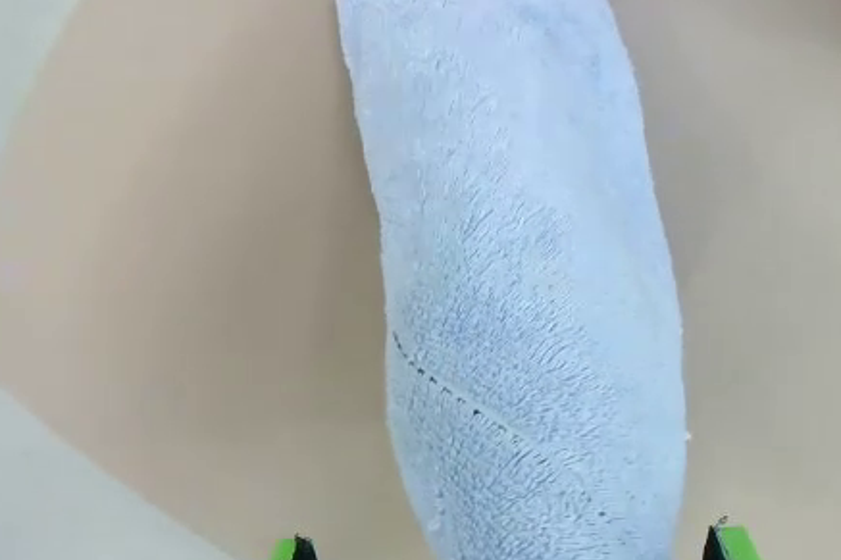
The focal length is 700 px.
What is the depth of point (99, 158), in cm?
23.7
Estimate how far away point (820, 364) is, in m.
0.278
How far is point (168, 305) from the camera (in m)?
0.262
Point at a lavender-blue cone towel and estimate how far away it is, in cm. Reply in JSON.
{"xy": [535, 335], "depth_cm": 13.7}
